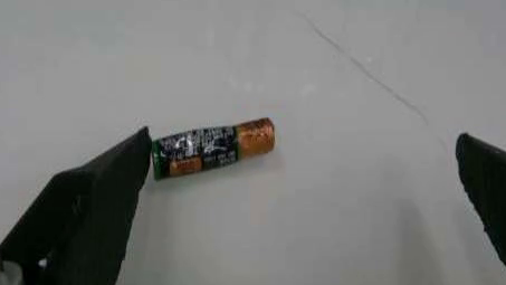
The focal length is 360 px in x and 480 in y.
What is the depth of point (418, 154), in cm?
13.8
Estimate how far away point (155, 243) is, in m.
0.106
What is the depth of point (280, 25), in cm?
17.8
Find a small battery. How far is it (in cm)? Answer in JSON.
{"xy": [194, 151], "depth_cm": 11.7}
